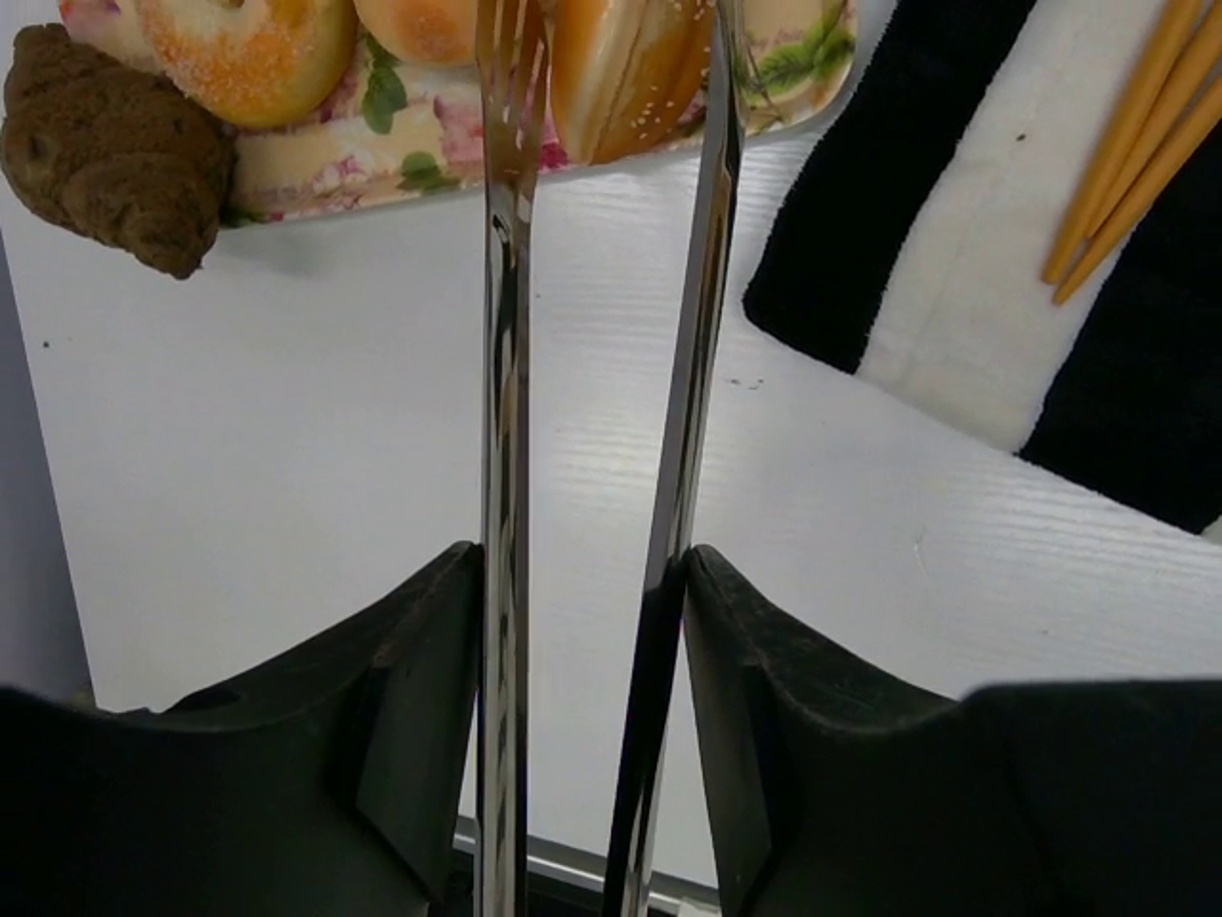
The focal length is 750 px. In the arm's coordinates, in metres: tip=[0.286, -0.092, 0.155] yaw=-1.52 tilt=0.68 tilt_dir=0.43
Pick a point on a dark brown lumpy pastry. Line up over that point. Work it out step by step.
Dark brown lumpy pastry: pixel (119, 144)
Going straight down, the gripper lands at: (708, 414)
Gap right in the picture ~ -0.196 m
Gap up in the picture ~ 0.096 m
Picture right, in the arm's axes = (cos(yaw), sin(yaw)) = (cos(-1.52), sin(-1.52)) = (0.051, -0.999)
Picture up, in the arm's axes = (-sin(yaw), cos(yaw)) = (0.999, 0.051)
Move = gap right * picture right + gap up * picture up = -0.196 * (0.051, -0.999) + 0.096 * (0.999, 0.051) = (0.086, 0.201) m
New position = tip + move = (0.286, -0.092) + (0.086, 0.201) = (0.372, 0.109) m
Length of the move = sqrt(0.086**2 + 0.201**2) = 0.219 m
Lined up already (within 0.02 m)? 0.219 >= 0.02, so no
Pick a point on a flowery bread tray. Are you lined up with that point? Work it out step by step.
Flowery bread tray: pixel (382, 163)
Going straight down, the gripper lands at: (708, 414)
Gap right in the picture ~ -0.127 m
Gap up in the picture ~ 0.093 m
Picture right, in the arm's axes = (cos(yaw), sin(yaw)) = (cos(-1.52), sin(-1.52)) = (0.051, -0.999)
Picture up, in the arm's axes = (-sin(yaw), cos(yaw)) = (0.999, 0.051)
Move = gap right * picture right + gap up * picture up = -0.127 * (0.051, -0.999) + 0.093 * (0.999, 0.051) = (0.086, 0.132) m
New position = tip + move = (0.286, -0.092) + (0.086, 0.132) = (0.372, 0.040) m
Length of the move = sqrt(0.086**2 + 0.132**2) = 0.158 m
Lined up (within 0.02 m)? 0.158 >= 0.02, so no
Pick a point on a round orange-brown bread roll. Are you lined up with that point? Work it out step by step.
Round orange-brown bread roll: pixel (621, 67)
Going straight down, the gripper lands at: (708, 414)
Gap right in the picture ~ -0.019 m
Gap up in the picture ~ 0.109 m
Picture right, in the arm's axes = (cos(yaw), sin(yaw)) = (cos(-1.52), sin(-1.52)) = (0.051, -0.999)
Picture up, in the arm's axes = (-sin(yaw), cos(yaw)) = (0.999, 0.051)
Move = gap right * picture right + gap up * picture up = -0.019 * (0.051, -0.999) + 0.109 * (0.999, 0.051) = (0.108, 0.025) m
New position = tip + move = (0.286, -0.092) + (0.108, 0.025) = (0.394, -0.067) m
Length of the move = sqrt(0.108**2 + 0.025**2) = 0.111 m
Lined up (within 0.02 m)? 0.111 >= 0.02, so no
